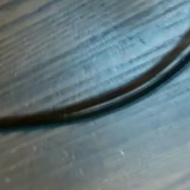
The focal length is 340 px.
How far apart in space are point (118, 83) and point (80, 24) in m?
0.030

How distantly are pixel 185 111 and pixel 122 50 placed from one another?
0.043 m

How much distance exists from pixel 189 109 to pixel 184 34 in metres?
0.038

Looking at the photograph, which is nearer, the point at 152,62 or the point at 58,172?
the point at 152,62

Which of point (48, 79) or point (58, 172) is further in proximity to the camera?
point (58, 172)

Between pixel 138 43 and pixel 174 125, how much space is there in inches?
1.84

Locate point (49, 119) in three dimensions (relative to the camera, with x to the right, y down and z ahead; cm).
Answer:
(-1.8, 1.0, 14.0)

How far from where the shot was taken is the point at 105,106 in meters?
0.138

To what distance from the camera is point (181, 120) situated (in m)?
0.148

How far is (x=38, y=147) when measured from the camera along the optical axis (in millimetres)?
151

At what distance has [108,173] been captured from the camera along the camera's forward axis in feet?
0.548

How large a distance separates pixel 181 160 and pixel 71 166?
0.052 m

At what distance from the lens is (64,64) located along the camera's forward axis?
123 millimetres

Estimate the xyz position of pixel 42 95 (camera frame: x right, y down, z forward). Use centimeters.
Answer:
(-2.0, 0.0, 13.2)

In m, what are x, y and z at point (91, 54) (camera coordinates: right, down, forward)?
(-0.001, -0.015, 0.121)

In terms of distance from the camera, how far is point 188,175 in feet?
0.571

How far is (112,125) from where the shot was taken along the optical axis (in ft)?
0.479

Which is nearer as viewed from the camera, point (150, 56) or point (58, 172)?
point (150, 56)

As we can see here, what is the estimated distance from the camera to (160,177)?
6.82 inches

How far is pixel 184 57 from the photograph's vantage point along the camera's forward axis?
0.413 feet

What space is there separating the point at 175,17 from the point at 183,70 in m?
0.024
